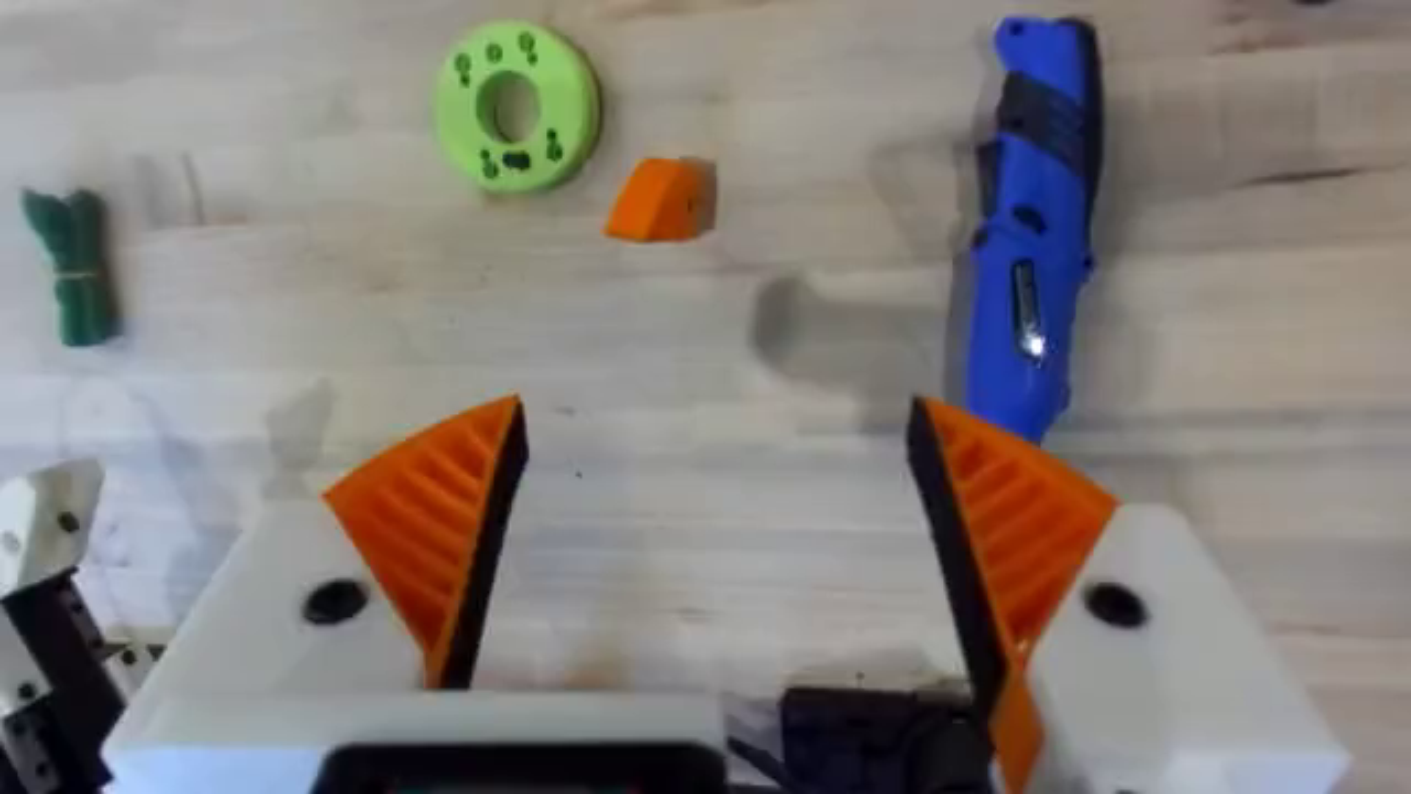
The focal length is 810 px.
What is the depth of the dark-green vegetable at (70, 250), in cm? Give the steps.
True span ~ 9.2 cm
Edges: (62, 196), (84, 344)
Apparent span = sqrt((84 - 62)**2 + (344 - 196)**2) = 150 px
Depth = focal length * true span / apparent span = 810 * 9.2 / 150 = 49.7 cm
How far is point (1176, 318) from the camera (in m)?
0.395
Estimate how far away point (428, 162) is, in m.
0.461
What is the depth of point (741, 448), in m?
0.454
